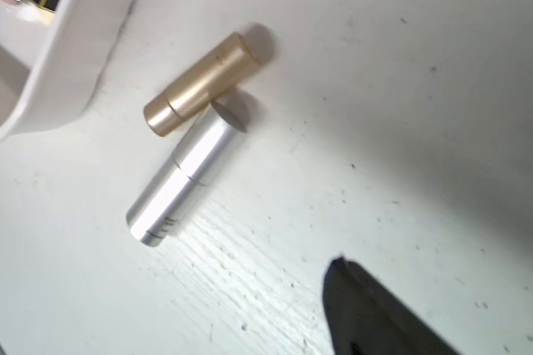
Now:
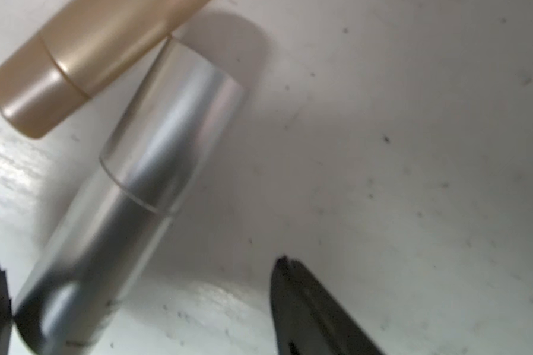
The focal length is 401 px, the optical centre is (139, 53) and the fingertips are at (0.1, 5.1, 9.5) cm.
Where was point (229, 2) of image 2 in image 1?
[247, 85]
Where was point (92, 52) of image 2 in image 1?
[184, 101]
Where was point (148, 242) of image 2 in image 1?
[195, 198]
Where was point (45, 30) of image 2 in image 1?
[167, 89]
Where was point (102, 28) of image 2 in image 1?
[187, 90]
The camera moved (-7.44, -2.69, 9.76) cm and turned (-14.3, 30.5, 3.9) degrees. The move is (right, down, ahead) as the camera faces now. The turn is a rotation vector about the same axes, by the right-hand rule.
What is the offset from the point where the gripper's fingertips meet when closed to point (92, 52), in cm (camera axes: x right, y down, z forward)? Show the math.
In image 1: (184, 101)
Lens distortion: small
Without the rotation = (184, 101) rotated by (14.3, -30.5, -3.9) degrees = (-42, 2)
Parallax in x = -42 - 92 = -134 px
Pixels from centre = -42 - 139 = -181 px
Depth = (focal length * move right - pixels from centre * move ahead) / parallax = (401 * (-7.44) - (-181) * 9.76) / (-134) = (-2983.44 - (-1766.56)) / (-134) = -1216.88 / (-134) = 9.1 cm
Right of the camera = (x - centre x) * depth / focal length = (92 - 139) * 9.1 / 401 = -1.1 cm
Down from the camera = (y - centre y) * depth / focal length = (52 - 53) * 9.1 / 401 = 0.0 cm
Offset = (right, down, depth) - fingertips = (-1.1, 0.0, 9.1) - (0.1, 5.1, 9.5) = (-1.2, -5.1, -0.4) cm
Is that point where the fingertips would close? no
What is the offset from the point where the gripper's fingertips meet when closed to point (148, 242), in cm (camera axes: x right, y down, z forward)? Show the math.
In image 1: (195, 198)
Lens distortion: small
Without the rotation = (195, 198) rotated by (14.3, -30.5, -3.9) degrees = (-19, 99)
Parallax in x = -19 - 148 = -167 px
Pixels from centre = -19 - 139 = -158 px
Depth = (focal length * move right - pixels from centre * move ahead) / parallax = (401 * (-7.44) - (-158) * 9.76) / (-167) = (-2983.44 - (-1542.08)) / (-167) = -1441.36 / (-167) = 8.6 cm
Right of the camera: about 0.2 cm
Down from the camera: about 3.8 cm
Offset = (right, down, depth) - fingertips = (0.2, 3.8, 8.6) - (0.1, 5.1, 9.5) = (0.1, -1.3, -0.9) cm
Is that point where the fingertips would close? maybe
